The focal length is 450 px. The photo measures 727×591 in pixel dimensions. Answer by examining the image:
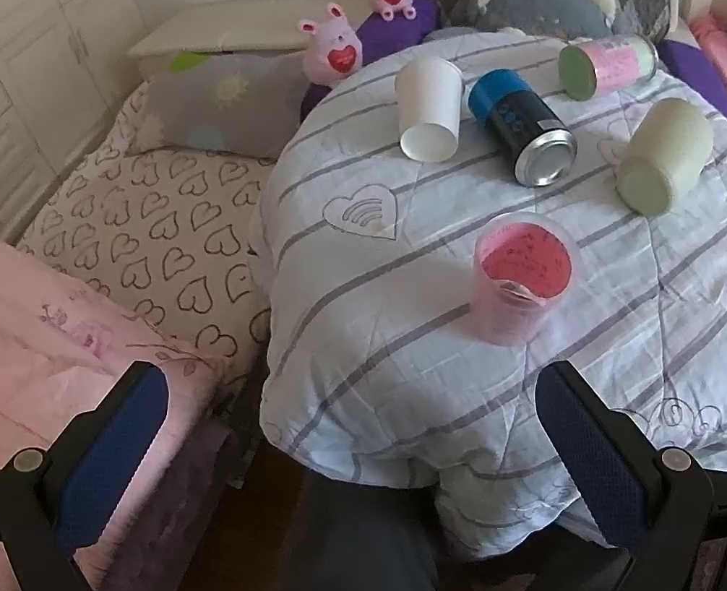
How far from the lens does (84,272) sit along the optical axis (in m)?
0.950

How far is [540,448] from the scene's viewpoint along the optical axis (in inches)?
10.36

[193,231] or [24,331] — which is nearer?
[24,331]

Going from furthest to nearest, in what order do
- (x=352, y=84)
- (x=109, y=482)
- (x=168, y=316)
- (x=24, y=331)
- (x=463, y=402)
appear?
(x=168, y=316), (x=24, y=331), (x=352, y=84), (x=463, y=402), (x=109, y=482)

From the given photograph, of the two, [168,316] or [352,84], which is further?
[168,316]

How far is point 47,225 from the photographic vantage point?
1072 millimetres

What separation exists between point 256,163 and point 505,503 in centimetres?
100.0

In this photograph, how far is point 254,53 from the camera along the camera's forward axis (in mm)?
1185

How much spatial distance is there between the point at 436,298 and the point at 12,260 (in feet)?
2.990

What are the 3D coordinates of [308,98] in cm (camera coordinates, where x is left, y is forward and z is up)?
(10.4, 77.4, 36.8)

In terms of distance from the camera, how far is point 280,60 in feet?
3.490

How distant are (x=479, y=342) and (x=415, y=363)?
4.5cm

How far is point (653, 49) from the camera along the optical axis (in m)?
0.402

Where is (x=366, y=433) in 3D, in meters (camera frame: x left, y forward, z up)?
(-0.003, 0.352, -0.113)

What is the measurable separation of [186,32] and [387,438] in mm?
1587

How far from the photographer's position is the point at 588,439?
0.085 m

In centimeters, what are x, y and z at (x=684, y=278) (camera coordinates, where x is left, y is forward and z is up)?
(-25.8, 29.1, 0.5)

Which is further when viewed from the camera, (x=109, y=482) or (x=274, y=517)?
(x=274, y=517)

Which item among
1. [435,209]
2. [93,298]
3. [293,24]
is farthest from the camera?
[293,24]

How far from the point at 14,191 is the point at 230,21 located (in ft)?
3.548

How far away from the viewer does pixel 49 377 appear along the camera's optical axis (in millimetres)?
513

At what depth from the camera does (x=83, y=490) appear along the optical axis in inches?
2.68

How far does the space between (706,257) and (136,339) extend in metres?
0.749
